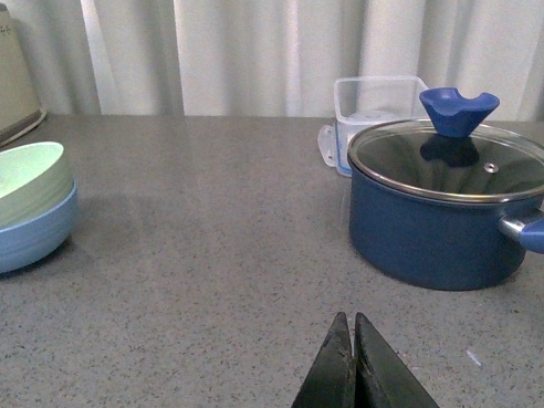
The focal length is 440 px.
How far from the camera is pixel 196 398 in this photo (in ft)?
0.86

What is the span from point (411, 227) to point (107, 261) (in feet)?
0.85

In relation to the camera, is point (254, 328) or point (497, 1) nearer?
point (254, 328)

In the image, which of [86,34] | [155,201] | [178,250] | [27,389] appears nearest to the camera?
[27,389]

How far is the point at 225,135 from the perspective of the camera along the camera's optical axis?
0.68 meters

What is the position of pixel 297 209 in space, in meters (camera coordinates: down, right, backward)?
(0.006, 0.028, -0.465)

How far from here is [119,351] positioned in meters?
0.30

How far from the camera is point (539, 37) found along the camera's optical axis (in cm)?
65.7

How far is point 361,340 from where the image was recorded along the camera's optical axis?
86 millimetres

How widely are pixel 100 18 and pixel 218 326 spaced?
583 millimetres

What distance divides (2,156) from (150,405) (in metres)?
0.30

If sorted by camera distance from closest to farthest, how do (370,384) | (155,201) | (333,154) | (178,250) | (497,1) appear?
(370,384) → (178,250) → (155,201) → (333,154) → (497,1)

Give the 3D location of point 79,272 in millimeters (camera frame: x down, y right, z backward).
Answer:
(58, -163, -380)

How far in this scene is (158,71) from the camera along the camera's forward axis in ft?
2.51

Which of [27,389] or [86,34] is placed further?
[86,34]

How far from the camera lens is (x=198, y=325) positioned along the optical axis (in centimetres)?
31.7

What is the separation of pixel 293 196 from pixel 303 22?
0.33m

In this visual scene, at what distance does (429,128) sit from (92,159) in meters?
0.44

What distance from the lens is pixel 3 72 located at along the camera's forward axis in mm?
660

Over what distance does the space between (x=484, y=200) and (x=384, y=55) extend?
46.1 centimetres

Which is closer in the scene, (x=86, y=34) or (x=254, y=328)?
(x=254, y=328)

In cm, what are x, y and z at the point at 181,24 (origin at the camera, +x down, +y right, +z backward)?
(-27.8, -13.9, -70.7)

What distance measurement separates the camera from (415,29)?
665mm
